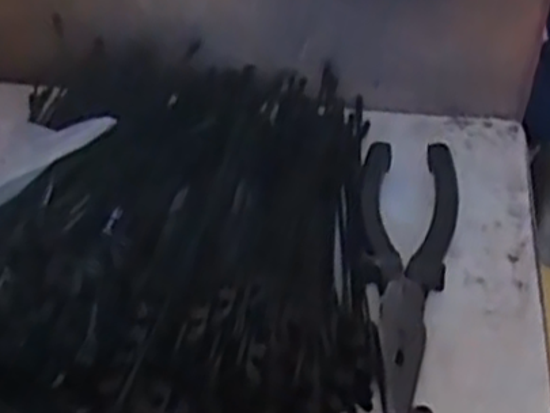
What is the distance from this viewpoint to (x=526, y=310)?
0.458m

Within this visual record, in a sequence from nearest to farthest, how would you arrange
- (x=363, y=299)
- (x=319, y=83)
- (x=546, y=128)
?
(x=363, y=299), (x=319, y=83), (x=546, y=128)

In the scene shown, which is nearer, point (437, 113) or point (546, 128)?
point (437, 113)

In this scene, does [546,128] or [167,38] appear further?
[546,128]

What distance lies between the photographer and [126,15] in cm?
57.1

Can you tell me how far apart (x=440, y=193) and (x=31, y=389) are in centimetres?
24.8

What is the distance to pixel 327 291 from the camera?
45.3 centimetres

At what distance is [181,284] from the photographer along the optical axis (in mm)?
434

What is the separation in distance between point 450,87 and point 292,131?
0.350 feet

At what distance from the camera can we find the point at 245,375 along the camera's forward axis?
0.398 m

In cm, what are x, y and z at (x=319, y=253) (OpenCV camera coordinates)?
(2.3, 2.4, 47.4)

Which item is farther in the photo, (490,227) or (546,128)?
(546,128)

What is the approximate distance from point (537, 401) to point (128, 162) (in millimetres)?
227

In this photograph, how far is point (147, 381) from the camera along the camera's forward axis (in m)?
0.403

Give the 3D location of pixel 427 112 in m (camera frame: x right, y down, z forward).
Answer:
(0.097, -0.060, 0.584)

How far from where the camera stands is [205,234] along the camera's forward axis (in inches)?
18.38

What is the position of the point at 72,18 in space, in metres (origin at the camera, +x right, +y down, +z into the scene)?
(-0.128, -0.119, 0.574)

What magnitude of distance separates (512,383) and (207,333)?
0.143 meters

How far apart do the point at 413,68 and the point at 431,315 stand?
186 mm

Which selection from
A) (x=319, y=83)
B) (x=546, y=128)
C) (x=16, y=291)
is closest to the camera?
(x=16, y=291)

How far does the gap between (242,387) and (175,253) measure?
0.084 metres

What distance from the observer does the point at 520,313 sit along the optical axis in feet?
1.498

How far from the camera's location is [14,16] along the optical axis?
584 millimetres
